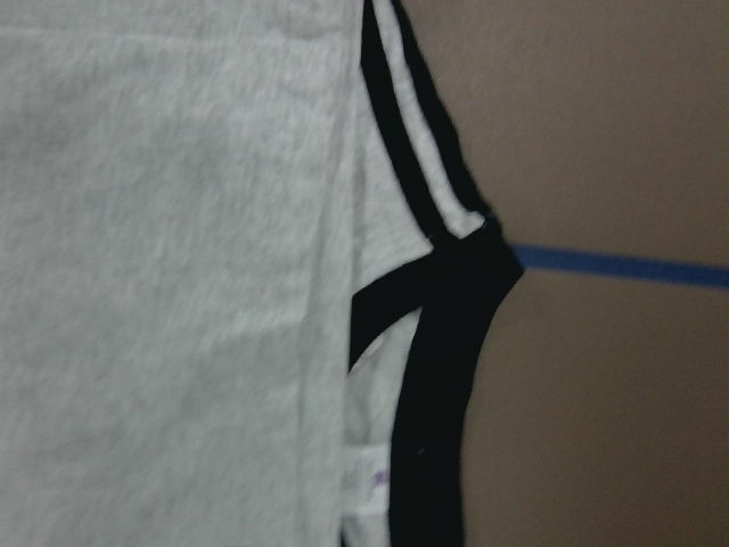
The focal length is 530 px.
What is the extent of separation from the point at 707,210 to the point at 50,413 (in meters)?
0.28

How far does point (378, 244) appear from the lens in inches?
8.15

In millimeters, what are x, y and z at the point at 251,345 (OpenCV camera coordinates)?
(-42, 27, 194)

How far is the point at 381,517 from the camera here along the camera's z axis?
0.638 ft

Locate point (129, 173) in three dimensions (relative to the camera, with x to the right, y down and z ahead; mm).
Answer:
(-87, -36, 194)

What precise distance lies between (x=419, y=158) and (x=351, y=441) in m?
0.11

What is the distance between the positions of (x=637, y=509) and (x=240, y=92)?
0.23 m

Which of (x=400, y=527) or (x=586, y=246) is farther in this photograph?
(x=586, y=246)

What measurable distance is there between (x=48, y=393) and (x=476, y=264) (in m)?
0.16

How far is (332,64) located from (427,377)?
12.9 cm

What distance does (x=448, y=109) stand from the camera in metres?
0.22

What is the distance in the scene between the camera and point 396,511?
196 mm

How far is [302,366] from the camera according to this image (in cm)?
19.5

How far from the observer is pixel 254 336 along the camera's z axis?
0.637 ft

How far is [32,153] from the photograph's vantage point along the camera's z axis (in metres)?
0.19

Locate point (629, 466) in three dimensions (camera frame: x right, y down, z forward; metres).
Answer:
(0.107, 0.079, 0.214)

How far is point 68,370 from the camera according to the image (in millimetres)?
183

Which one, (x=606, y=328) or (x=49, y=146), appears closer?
(x=49, y=146)

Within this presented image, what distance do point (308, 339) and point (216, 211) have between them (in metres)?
0.06

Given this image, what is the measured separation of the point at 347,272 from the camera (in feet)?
0.66
